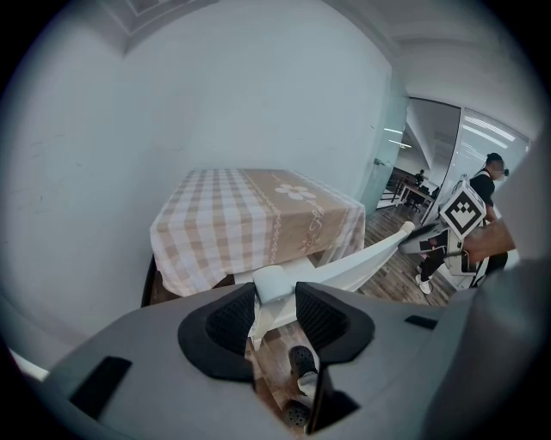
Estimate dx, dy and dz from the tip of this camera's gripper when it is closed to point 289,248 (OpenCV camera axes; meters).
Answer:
(0.040, 0.056, 0.366)

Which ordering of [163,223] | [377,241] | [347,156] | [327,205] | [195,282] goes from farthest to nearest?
[377,241] > [347,156] > [327,205] > [195,282] > [163,223]

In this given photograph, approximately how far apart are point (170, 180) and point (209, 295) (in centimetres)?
95.4

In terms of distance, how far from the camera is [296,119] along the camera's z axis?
84.8cm

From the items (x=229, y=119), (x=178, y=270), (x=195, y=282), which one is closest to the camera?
(x=178, y=270)

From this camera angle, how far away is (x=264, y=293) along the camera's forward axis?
0.106 m

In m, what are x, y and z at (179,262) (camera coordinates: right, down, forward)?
(-0.263, 0.117, 0.294)

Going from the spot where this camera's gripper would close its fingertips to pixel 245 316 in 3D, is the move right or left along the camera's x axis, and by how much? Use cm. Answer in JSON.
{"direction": "left", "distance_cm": 3.4}

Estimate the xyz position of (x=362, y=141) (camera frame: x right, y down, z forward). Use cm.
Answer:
(101.7, -93.0, 123.6)

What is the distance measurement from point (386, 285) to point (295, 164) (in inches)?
58.29

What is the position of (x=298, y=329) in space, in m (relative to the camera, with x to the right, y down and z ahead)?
(0.138, 0.713, 0.685)

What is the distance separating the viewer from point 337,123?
991mm

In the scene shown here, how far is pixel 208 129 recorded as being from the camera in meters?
0.658

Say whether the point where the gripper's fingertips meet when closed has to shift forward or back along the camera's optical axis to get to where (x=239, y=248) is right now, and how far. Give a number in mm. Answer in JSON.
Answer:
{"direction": "forward", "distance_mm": 272}

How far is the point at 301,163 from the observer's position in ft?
3.494

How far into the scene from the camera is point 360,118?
3.454ft

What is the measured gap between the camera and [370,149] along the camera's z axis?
1.355 meters

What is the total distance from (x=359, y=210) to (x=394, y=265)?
4.583ft

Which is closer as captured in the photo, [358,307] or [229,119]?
[358,307]

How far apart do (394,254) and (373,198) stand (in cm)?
91.3

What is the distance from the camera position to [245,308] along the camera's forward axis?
93 millimetres

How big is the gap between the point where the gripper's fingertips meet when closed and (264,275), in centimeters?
2.0

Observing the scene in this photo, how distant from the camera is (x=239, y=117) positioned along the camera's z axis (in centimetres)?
69.4

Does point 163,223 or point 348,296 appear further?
point 163,223

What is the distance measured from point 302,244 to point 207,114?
2.993 ft

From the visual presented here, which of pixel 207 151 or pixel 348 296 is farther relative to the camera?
pixel 207 151

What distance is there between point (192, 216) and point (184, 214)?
0.096ft
